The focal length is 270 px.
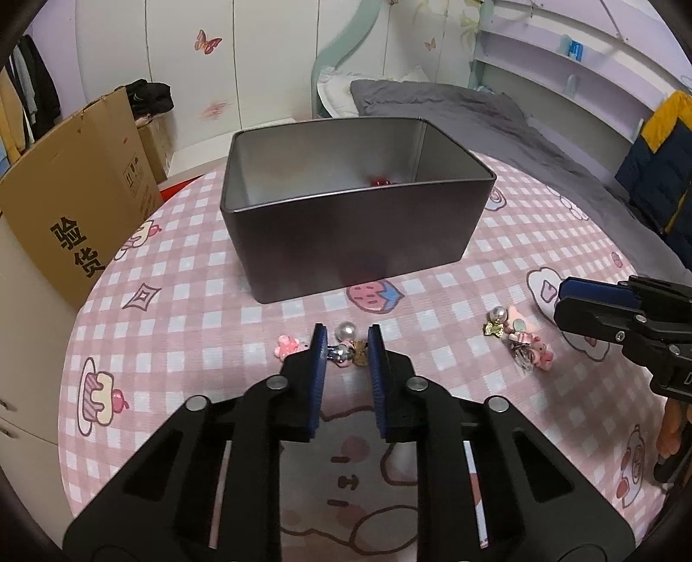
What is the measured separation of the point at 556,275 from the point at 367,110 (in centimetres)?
101.6

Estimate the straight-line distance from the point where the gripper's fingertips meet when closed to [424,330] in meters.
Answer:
0.043

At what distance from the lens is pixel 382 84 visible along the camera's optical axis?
993 millimetres

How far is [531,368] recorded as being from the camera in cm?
12.1

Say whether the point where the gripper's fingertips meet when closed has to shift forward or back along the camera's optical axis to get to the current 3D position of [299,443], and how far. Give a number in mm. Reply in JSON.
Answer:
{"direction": "back", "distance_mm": 31}

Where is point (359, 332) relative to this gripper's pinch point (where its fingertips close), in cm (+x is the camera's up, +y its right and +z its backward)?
(0.0, 0.6, -0.7)

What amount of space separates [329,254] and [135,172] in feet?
2.545

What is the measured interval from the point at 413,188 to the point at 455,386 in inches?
3.91

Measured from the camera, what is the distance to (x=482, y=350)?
13.1 cm

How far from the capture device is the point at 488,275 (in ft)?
0.546

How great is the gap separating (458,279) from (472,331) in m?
0.038

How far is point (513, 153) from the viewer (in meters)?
0.783

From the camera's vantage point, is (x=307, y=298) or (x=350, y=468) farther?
(x=307, y=298)

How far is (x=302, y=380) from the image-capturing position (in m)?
0.080

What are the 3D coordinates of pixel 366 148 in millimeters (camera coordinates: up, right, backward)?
(89, 14, -190)

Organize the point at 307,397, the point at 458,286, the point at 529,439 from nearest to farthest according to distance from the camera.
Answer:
the point at 529,439 → the point at 307,397 → the point at 458,286

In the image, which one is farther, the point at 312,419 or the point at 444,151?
the point at 444,151

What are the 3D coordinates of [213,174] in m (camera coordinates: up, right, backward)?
(0.093, -0.137, -0.237)

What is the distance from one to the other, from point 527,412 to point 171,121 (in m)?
1.415

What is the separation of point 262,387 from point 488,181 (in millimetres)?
139

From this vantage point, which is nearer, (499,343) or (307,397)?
(307,397)

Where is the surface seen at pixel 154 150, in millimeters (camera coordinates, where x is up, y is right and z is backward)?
(419, -700, -714)

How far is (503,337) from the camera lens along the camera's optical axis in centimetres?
13.6

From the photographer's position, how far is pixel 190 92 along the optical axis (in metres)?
0.853

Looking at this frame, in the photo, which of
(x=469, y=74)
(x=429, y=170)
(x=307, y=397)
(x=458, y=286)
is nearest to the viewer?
(x=307, y=397)

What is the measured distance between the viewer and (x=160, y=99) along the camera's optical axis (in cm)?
67.6

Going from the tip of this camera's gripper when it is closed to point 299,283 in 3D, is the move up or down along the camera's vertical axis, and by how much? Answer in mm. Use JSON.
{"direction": "up", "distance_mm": 25}
